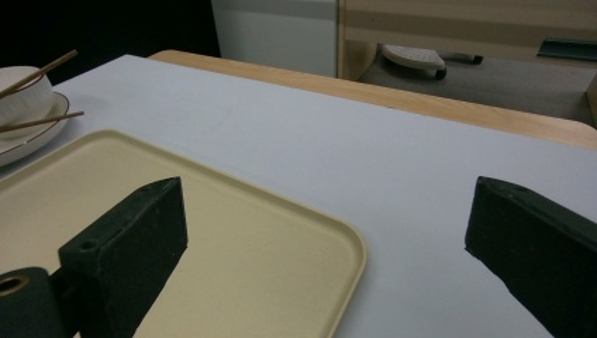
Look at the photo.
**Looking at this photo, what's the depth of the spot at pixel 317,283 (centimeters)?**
22.7

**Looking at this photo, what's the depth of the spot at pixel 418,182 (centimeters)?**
30.3

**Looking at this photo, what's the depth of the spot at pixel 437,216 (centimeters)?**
26.9

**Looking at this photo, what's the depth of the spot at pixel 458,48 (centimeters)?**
121.3

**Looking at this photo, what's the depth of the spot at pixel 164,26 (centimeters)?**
124.7

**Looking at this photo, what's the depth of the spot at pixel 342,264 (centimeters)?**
23.7

